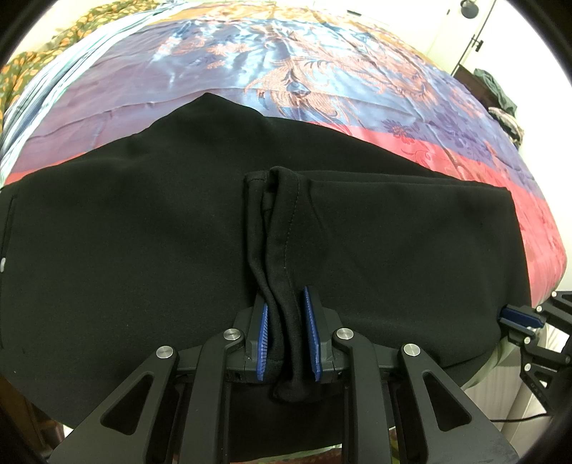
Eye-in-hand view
Q1. For the log: distance between the satin bed cover at x=286, y=71 and the spot at x=107, y=209?
1) 14.8 cm 2) 28.0 cm
A1. 2

Q2. Need to know if the spot at x=403, y=86 is further from the camera than the satin bed cover at x=286, y=71.
1) No 2) Yes
A2. 2

Q3. Distance of the spot at x=403, y=86 relative to the spot at x=240, y=213?
1) 40.7 cm 2) 78.1 cm 3) 149.9 cm
A3. 1

Q4. Distance of the spot at x=314, y=198 relative to the spot at x=429, y=139?
1) 23.3 cm 2) 39.1 cm 3) 13.9 cm 4) 8.2 cm
A4. 1

Q5. The spot at x=314, y=198 — depth?
1) 7.4 cm 2) 13.0 cm 3) 4.2 cm 4) 2.4 cm
A5. 2

